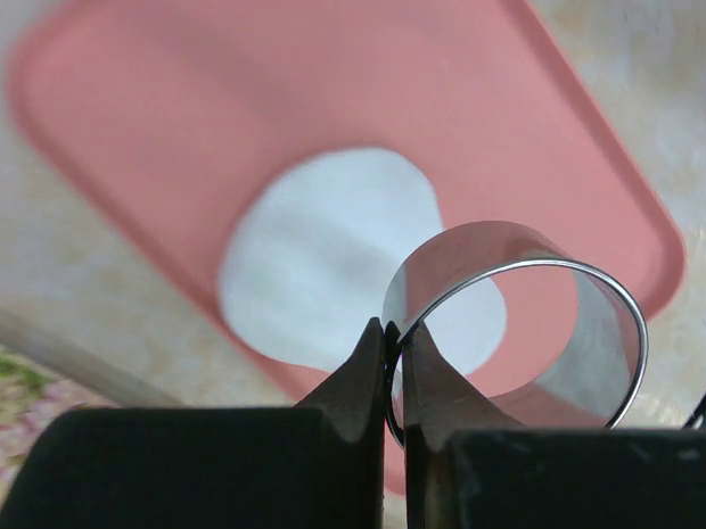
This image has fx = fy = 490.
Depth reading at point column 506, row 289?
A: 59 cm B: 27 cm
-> B
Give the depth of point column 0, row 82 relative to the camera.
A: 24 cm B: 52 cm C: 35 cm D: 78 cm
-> A
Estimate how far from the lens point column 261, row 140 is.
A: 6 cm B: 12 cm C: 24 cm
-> C
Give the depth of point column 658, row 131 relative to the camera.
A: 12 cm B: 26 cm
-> B
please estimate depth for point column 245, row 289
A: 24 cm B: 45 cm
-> A
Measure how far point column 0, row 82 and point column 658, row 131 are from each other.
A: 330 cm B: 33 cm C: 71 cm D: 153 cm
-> B
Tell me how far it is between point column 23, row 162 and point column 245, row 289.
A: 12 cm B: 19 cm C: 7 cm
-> A
